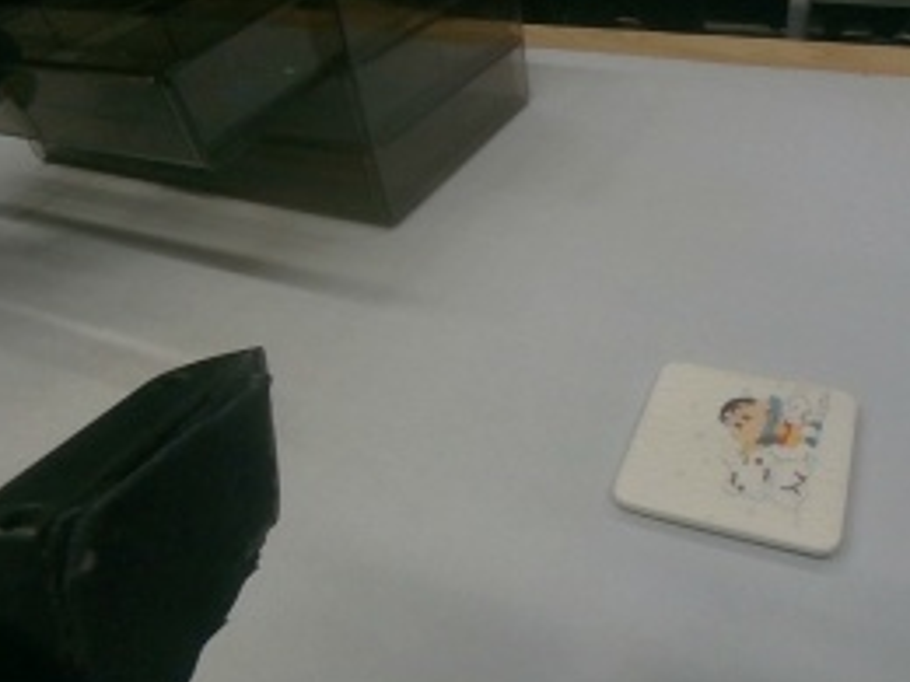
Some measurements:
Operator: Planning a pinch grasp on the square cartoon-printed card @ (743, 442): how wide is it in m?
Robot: 0.057
